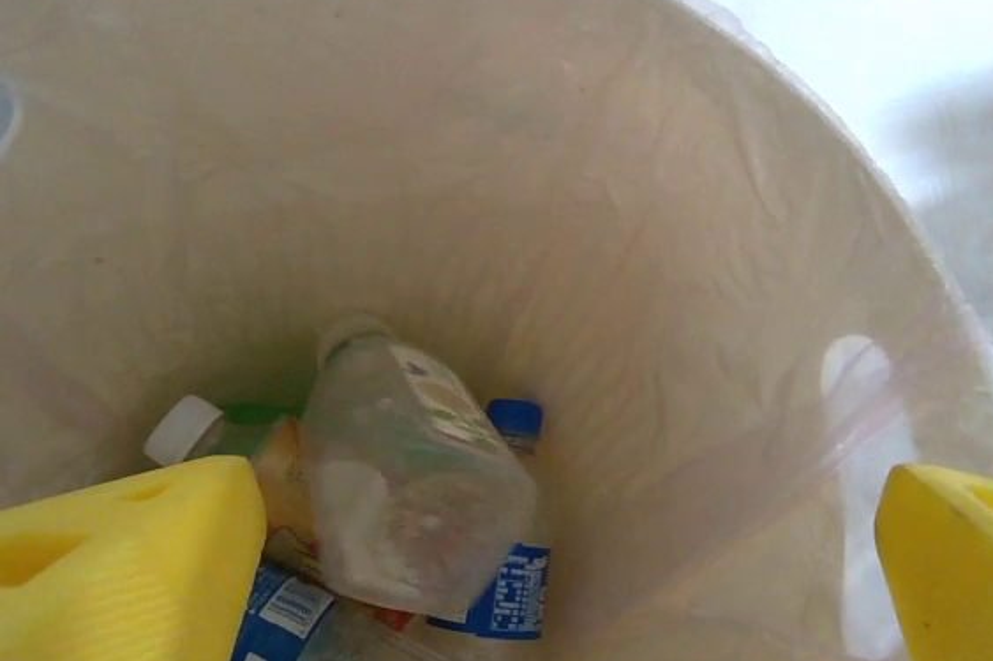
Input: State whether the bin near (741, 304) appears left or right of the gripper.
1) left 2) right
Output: 2)
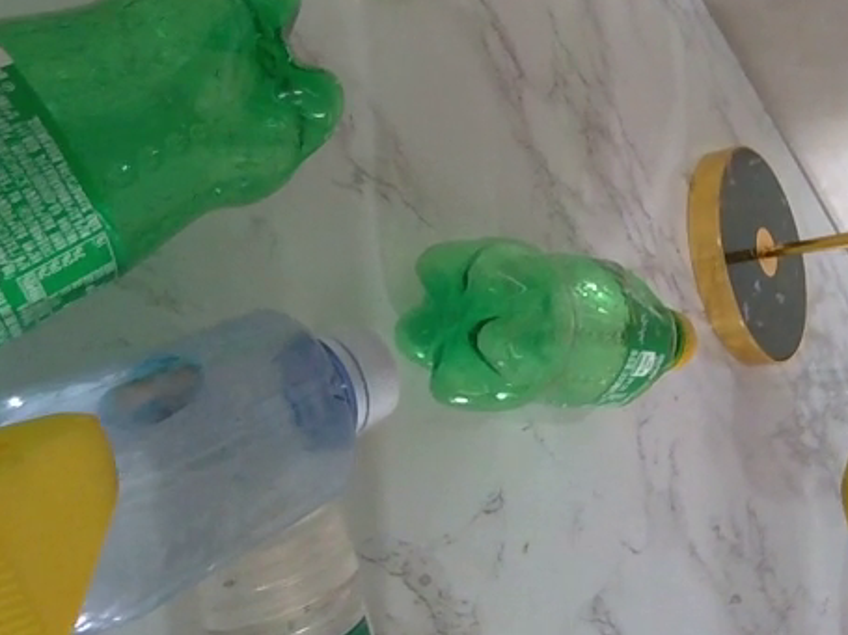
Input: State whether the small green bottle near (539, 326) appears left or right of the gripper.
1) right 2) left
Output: 1)
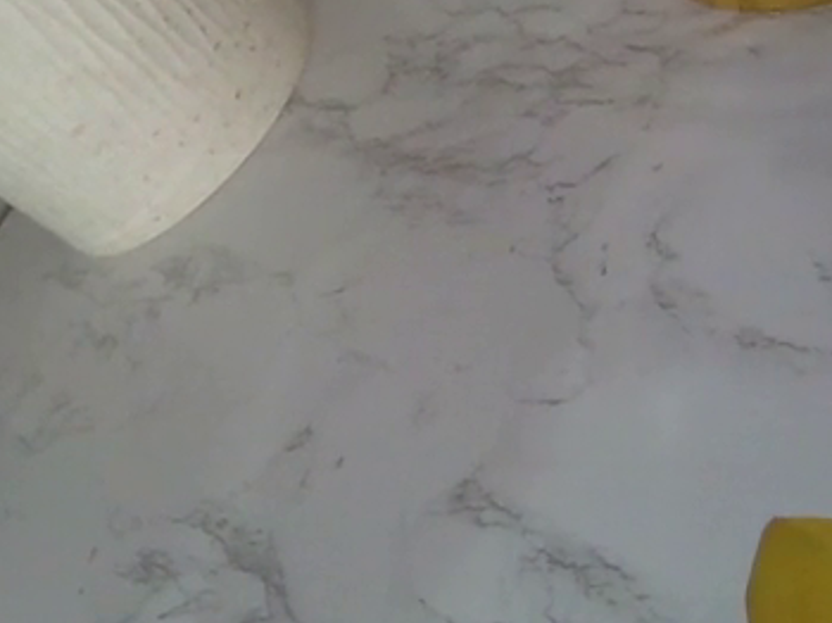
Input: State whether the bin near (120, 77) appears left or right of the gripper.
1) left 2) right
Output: 1)
